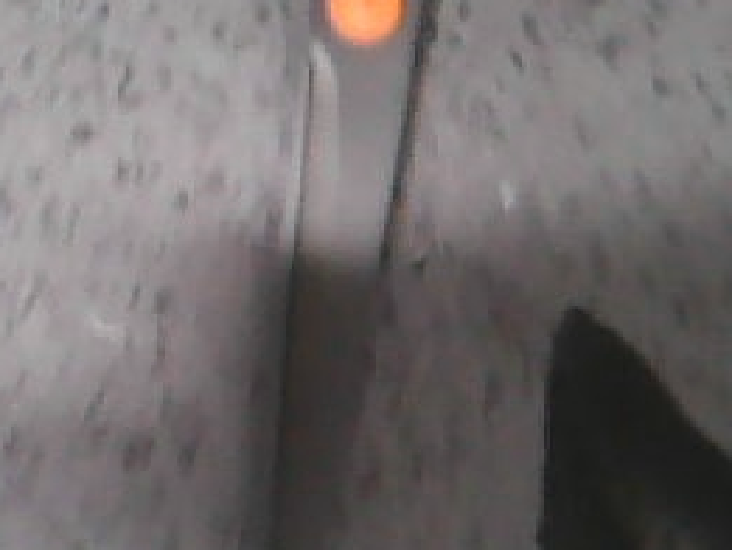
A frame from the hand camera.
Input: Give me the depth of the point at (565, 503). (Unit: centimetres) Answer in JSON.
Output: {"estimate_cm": 12}
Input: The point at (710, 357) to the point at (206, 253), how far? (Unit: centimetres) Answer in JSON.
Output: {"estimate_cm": 7}
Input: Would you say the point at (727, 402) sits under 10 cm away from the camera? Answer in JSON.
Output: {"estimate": false}
